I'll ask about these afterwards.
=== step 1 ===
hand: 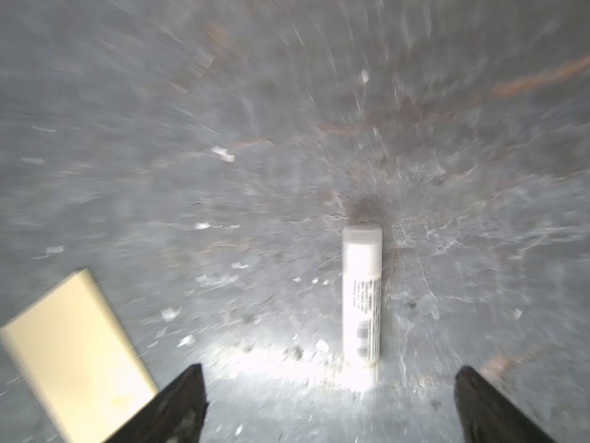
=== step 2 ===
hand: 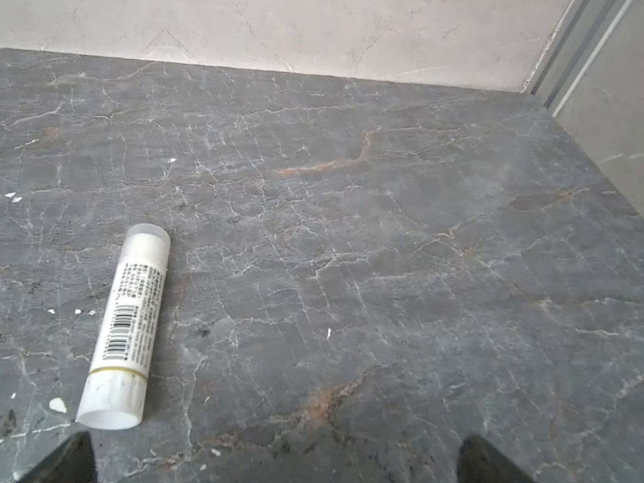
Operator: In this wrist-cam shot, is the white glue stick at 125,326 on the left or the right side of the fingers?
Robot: Left.
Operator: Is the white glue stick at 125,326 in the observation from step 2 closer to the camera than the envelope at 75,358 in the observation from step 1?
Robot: Yes.
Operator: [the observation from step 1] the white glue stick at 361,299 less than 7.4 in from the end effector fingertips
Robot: Yes.
